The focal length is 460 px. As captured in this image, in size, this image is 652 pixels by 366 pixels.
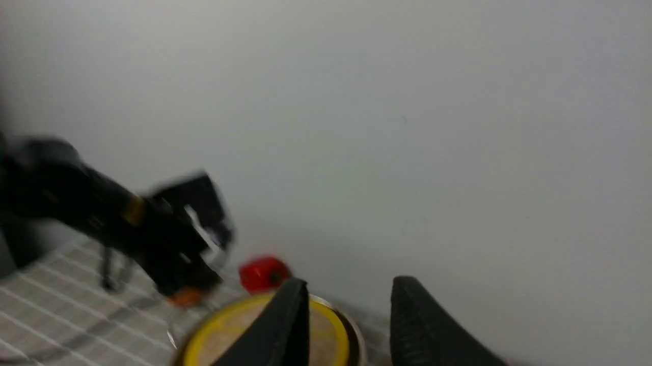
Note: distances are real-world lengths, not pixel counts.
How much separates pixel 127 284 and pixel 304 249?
364 millimetres

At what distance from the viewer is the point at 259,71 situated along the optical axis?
25.56 inches

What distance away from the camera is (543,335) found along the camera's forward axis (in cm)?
69.3

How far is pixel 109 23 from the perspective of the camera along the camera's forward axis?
0.728 meters

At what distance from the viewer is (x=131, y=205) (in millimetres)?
432

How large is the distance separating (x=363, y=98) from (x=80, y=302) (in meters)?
0.656

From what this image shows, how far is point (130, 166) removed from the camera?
2.964 feet

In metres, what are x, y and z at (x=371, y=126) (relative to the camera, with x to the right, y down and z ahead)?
(0.048, -0.087, 0.619)

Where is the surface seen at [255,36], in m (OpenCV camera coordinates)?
(-0.108, -0.208, 0.623)

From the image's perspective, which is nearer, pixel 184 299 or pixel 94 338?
pixel 184 299

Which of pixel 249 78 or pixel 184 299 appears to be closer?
pixel 184 299

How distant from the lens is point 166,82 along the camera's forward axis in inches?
29.05

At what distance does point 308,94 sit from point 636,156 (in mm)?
397

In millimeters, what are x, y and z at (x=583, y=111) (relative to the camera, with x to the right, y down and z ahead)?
(266, -86, 498)

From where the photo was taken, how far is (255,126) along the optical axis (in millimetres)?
707

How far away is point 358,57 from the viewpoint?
0.574 metres

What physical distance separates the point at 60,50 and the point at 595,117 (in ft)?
2.750

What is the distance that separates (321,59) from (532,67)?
25.3 cm

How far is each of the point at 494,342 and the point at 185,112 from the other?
623 millimetres

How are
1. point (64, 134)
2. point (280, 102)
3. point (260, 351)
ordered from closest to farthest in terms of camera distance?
point (260, 351)
point (280, 102)
point (64, 134)

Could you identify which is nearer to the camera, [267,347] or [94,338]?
[267,347]

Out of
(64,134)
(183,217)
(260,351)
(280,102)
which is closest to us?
(260,351)

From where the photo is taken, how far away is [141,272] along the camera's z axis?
926 millimetres
